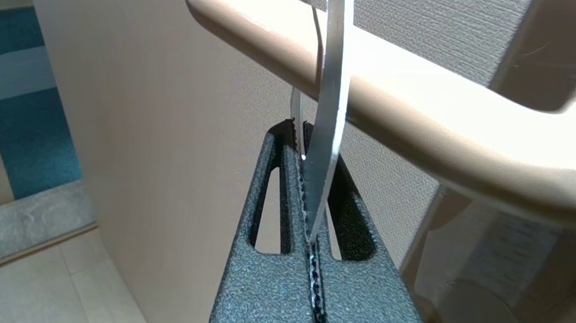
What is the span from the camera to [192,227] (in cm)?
44.4

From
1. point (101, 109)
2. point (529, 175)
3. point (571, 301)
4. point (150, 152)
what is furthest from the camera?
point (101, 109)

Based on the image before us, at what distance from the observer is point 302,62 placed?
8.7cm

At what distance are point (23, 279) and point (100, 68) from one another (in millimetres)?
877

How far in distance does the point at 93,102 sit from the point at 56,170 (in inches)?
36.65

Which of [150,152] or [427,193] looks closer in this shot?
[427,193]

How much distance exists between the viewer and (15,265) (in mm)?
1111

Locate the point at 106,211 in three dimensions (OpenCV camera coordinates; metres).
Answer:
(-0.431, 0.119, 0.922)

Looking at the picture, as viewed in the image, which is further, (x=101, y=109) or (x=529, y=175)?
(x=101, y=109)

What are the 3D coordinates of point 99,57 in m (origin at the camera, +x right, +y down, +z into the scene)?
(-0.251, -0.139, 0.512)

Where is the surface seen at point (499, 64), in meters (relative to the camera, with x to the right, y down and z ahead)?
(0.068, -0.031, 0.134)

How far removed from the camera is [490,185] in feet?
0.21

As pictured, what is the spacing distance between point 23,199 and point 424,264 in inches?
56.85

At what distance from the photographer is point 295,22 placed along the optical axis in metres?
0.09

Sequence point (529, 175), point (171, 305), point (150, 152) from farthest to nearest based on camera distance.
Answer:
point (171, 305), point (150, 152), point (529, 175)

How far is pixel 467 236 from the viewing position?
15.1 centimetres

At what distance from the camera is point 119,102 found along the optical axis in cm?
50.5

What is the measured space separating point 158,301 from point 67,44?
1.677 feet

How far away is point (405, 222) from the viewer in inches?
7.55

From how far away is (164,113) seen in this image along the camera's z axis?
0.39 metres

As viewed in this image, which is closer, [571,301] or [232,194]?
[571,301]

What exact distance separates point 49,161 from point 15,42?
3.525ft

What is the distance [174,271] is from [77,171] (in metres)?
1.02
